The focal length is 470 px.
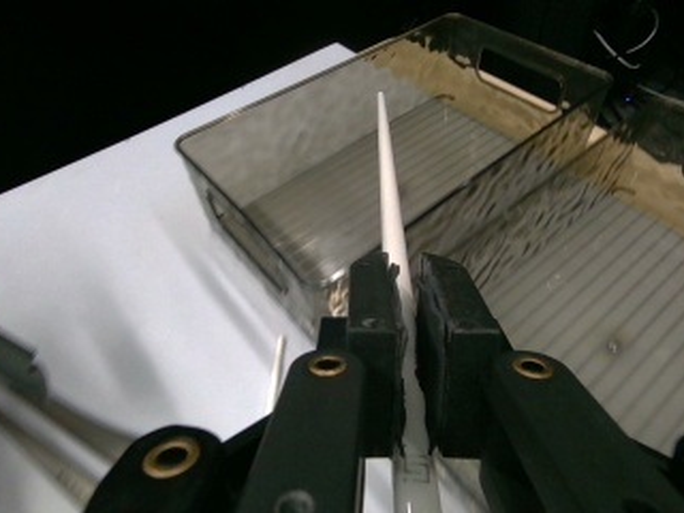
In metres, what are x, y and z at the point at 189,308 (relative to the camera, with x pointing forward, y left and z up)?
(0.311, 0.101, -0.035)

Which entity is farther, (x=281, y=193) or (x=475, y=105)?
(x=475, y=105)

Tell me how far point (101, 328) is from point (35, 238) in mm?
117

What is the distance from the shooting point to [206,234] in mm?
352

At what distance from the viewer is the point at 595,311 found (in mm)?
281

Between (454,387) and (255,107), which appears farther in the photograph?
(255,107)

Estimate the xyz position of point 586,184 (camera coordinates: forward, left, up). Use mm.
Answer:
(299, -161, 47)

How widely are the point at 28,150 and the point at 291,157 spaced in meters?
0.320

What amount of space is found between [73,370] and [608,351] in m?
0.322

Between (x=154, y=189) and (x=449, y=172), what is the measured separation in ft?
0.797

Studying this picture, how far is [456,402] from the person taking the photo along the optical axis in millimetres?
72

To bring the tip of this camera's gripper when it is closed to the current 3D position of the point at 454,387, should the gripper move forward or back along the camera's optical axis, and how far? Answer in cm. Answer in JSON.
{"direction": "back", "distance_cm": 4.1}

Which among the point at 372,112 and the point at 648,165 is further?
the point at 372,112

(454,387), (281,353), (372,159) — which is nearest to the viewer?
(454,387)

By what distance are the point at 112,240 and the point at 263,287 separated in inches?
5.28

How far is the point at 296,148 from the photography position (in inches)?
14.47

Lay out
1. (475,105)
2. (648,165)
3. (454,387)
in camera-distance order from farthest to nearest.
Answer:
1. (475,105)
2. (648,165)
3. (454,387)

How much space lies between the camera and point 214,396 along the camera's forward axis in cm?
27.1

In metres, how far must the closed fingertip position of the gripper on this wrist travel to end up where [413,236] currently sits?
0.135

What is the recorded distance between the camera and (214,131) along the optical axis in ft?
1.024

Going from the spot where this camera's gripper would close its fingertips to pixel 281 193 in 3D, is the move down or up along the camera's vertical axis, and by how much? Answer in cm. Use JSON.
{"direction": "up", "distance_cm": 5.7}

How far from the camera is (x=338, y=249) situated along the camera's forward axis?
0.331m

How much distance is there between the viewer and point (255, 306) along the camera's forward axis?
30.8 cm

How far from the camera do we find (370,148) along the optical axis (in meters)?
0.397

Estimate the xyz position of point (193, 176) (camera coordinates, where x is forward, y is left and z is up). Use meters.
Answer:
(0.297, 0.094, 0.051)

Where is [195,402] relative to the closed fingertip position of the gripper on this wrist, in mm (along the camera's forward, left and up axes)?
(158, 96, -78)

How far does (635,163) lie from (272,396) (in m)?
0.293
